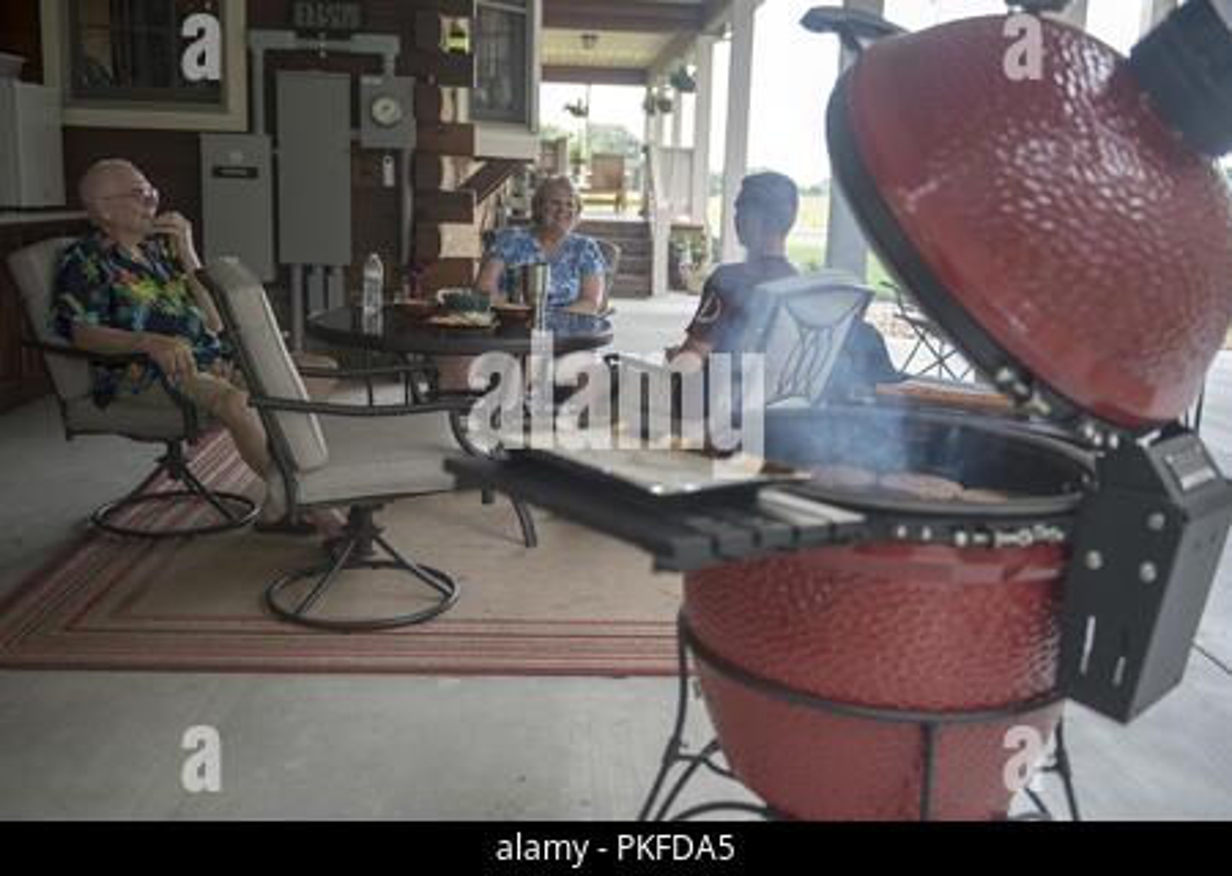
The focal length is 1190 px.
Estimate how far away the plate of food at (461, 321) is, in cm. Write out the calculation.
Opposite edges: (426, 320), (495, 320)
Actual span ≈ 20.9 cm
Span in pixels = 495 - 426 = 69 px
Distance = focal length × actual span / span in pixels = 1190 × 20.9 / 69 = 360.4 cm
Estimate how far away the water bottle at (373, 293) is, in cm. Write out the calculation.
Opposite edges: (373, 251), (373, 334)
Actual span ≈ 27.1 cm
Span in pixels = 334 - 251 = 83 px
Distance = focal length × actual span / span in pixels = 1190 × 27.1 / 83 = 388.5 cm
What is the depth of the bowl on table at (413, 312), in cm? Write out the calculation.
Opposite edges: (387, 306), (440, 311)
Actual span ≈ 17.2 cm
Span in pixels = √((440 - 387)² + (311 - 306)²) = 53 px
Distance = focal length × actual span / span in pixels = 1190 × 17.2 / 53 = 386.2 cm
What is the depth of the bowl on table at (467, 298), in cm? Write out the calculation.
Opposite edges: (435, 299), (490, 299)
Actual span ≈ 17.2 cm
Span in pixels = 490 - 435 = 55 px
Distance = focal length × actual span / span in pixels = 1190 × 17.2 / 55 = 372.1 cm
